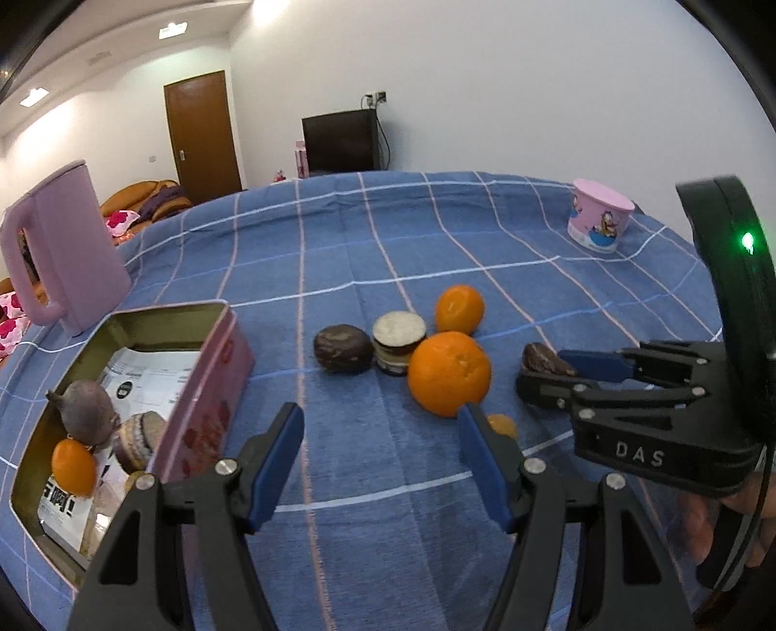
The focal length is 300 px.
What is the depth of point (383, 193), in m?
0.36
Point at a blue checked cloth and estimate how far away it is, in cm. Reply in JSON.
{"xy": [381, 535], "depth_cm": 11.0}
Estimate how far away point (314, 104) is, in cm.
171.1
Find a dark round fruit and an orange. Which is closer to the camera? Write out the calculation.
Dark round fruit: at (340, 347), depth ≈ 17.3 cm
Orange: at (448, 373), depth ≈ 14.2 cm
Comparison: 14.2 < 17.3
Closer: orange
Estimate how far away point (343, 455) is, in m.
0.14
